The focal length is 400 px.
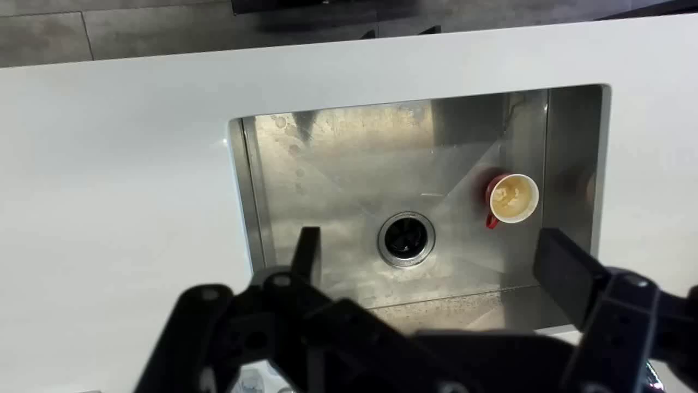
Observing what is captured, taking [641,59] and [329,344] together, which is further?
[641,59]

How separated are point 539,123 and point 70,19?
161.3 cm

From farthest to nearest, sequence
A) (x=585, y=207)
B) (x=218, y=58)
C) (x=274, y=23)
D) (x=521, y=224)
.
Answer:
(x=274, y=23), (x=521, y=224), (x=585, y=207), (x=218, y=58)

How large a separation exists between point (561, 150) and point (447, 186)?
0.642ft

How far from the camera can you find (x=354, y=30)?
1533mm

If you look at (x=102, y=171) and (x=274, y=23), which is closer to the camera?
(x=102, y=171)

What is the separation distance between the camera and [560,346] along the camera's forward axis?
0.093 meters

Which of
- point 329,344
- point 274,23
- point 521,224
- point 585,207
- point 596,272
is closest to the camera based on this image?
point 329,344

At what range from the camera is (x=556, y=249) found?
0.143 m

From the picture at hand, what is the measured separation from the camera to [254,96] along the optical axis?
53.9 cm

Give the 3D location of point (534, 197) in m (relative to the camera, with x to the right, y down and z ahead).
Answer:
(0.312, 0.000, 0.687)

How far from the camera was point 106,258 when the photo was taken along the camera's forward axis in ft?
1.879

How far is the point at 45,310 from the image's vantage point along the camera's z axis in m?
0.581

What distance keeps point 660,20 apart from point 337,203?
54.3cm

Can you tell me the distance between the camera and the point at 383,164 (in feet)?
2.214

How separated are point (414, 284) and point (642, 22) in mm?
538

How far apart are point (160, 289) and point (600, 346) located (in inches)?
24.38

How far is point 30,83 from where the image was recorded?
0.505 metres

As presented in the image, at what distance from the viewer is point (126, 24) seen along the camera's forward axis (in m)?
1.450

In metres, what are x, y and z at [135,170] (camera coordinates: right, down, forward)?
(-0.296, -0.038, 0.547)

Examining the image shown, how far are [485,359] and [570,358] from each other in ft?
0.056

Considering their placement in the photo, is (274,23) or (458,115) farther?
(274,23)

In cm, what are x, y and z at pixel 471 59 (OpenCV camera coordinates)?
(16.5, -19.2, 55.5)
